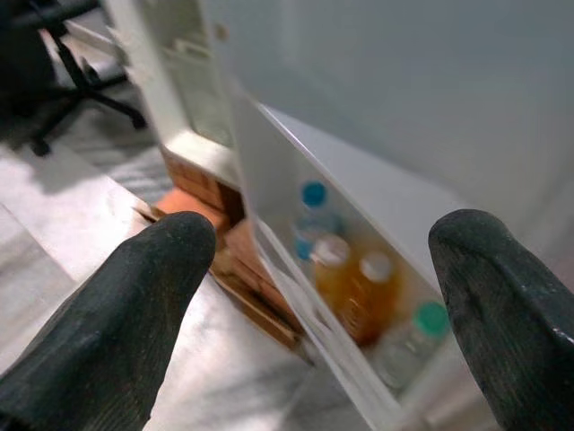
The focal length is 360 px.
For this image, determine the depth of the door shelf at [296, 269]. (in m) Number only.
0.496
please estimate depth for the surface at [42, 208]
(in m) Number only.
1.144
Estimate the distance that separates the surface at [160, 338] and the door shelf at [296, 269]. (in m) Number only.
0.429
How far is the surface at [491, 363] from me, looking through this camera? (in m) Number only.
0.073
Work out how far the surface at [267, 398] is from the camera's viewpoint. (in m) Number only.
0.765
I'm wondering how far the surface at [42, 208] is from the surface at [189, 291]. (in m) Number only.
1.299
